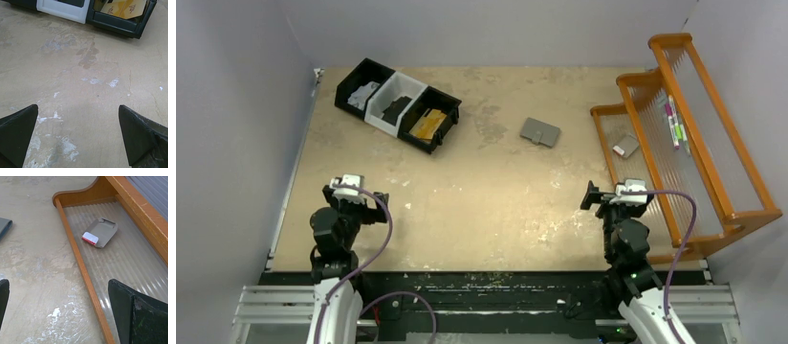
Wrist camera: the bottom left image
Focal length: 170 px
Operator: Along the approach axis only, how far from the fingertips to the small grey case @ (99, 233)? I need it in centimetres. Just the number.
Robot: 19.8
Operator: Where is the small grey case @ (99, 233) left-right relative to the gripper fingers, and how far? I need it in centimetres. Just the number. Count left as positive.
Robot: -8.7
